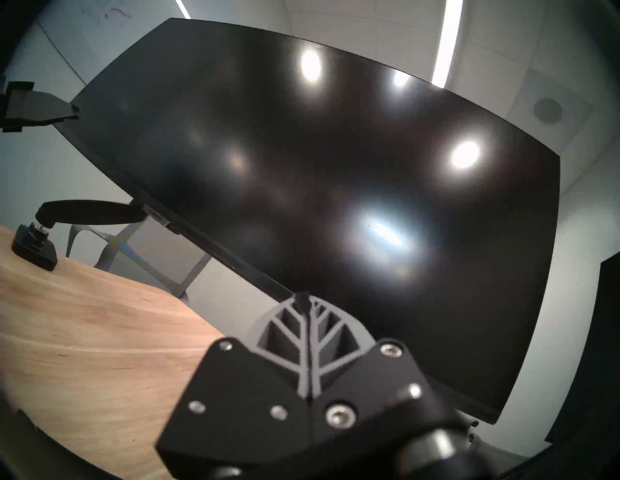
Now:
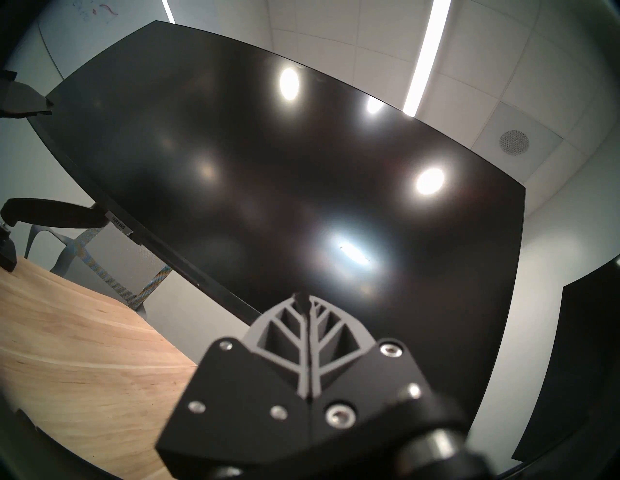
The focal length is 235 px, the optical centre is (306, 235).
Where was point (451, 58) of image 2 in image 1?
[476, 26]
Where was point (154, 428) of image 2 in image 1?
hidden
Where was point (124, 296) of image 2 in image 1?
[167, 285]
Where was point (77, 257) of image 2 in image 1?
[120, 251]
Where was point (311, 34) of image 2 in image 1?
[328, 12]
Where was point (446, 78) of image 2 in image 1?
[473, 46]
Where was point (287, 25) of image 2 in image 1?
[303, 6]
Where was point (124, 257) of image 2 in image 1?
[164, 249]
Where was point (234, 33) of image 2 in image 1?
[250, 20]
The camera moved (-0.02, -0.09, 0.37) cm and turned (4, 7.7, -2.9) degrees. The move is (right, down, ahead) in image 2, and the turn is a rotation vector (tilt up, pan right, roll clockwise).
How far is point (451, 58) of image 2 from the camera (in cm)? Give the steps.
In image 1: (476, 26)
Lens distortion: too large to triangulate
Depth by eye ≈ 146.7 cm
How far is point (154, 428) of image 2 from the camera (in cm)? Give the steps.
In image 1: hidden, so can't triangulate
Depth by eye ≈ 27.3 cm
